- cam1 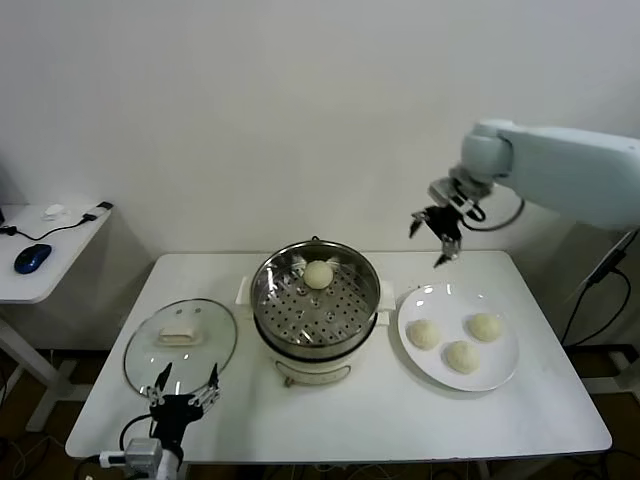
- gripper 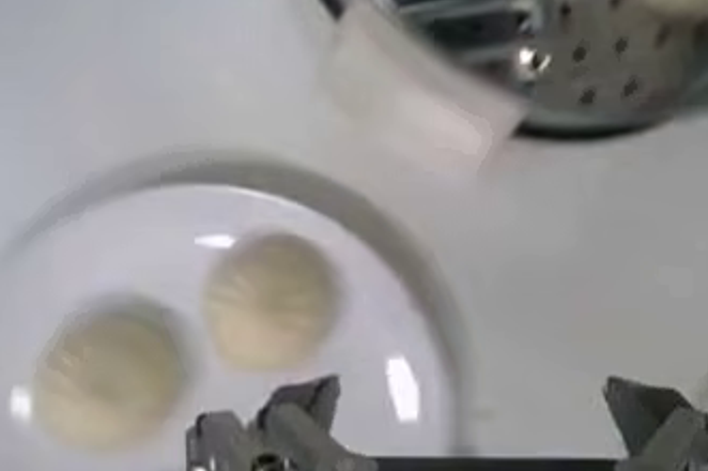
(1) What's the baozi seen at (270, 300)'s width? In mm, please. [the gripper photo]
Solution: 78
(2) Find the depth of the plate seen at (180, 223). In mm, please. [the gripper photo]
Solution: 410
